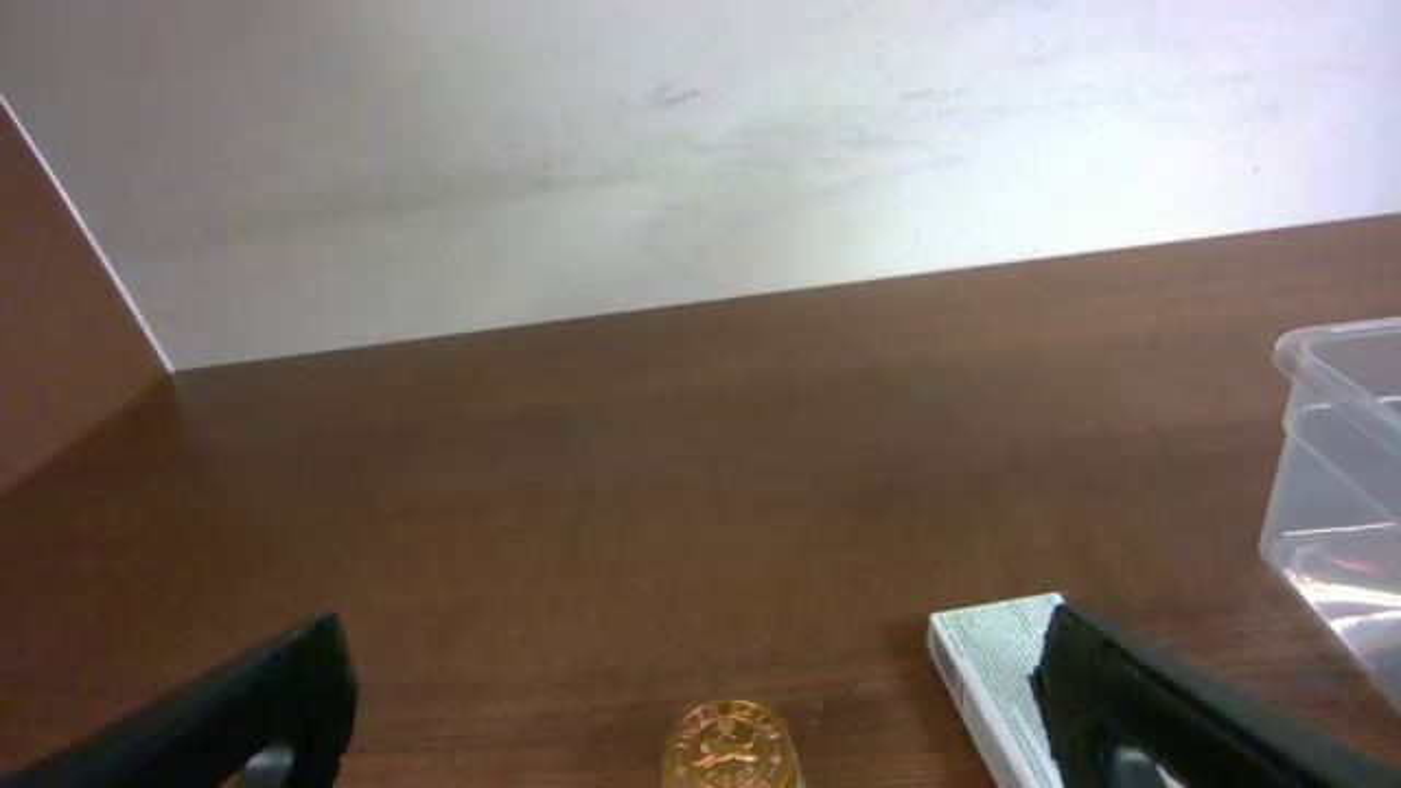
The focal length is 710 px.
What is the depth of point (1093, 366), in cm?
44.4
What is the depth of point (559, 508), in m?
0.402
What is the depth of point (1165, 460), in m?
0.360
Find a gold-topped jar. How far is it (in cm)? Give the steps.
Position in the image: (727, 743)
Edge pixels: (666, 744), (791, 744)
Apparent size = 791 − 666 = 125 px
Actual size ≈ 3.7 cm
Distance from the camera = focal length × actual size / apparent size = 710 × 3.7 / 125 = 21.0 cm
